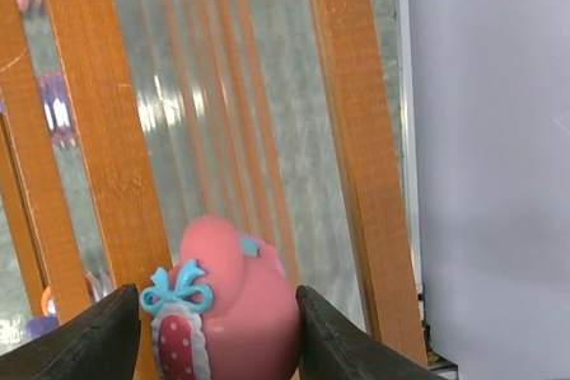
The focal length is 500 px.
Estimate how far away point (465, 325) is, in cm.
51.0
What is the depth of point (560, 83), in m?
0.371
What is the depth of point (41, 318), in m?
0.339
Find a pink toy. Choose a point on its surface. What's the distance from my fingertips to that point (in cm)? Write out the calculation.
Where the fingertips would meet: at (215, 298), depth ~ 14.9 cm
Pink toy: at (222, 308), depth ~ 12.3 cm
Forward = object depth - fingertip depth = 12.3 - 14.9 = -2.6 cm
Right of the fingertips ~ 0.2 cm
Down from the fingertips ~ -0.1 cm
Distance = sqrt(forward**2 + right**2 + down**2) = sqrt((-2.6)**2 + 0.2**2 + (-0.1)**2) = 2.6 cm
